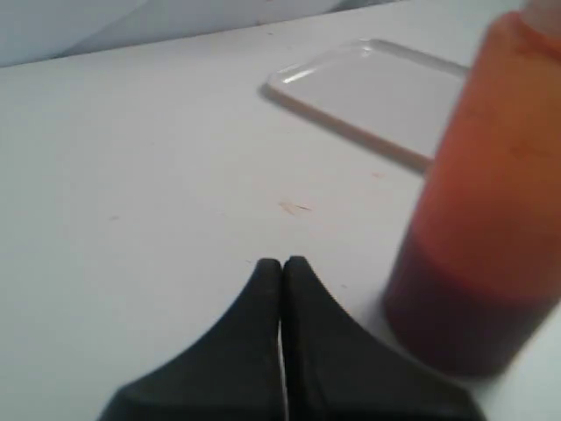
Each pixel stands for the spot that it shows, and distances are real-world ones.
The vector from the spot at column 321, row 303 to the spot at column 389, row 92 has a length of 16.0 in.
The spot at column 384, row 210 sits 12.0 in from the camera.
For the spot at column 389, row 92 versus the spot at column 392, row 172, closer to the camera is the spot at column 392, row 172.
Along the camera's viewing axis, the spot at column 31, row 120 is 14.9 in out.
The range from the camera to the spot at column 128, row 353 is 8.2 in.
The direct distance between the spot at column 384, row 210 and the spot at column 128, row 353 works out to 7.4 in.
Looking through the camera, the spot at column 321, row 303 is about 3.7 in away.
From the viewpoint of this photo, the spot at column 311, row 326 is 3.3 in away.
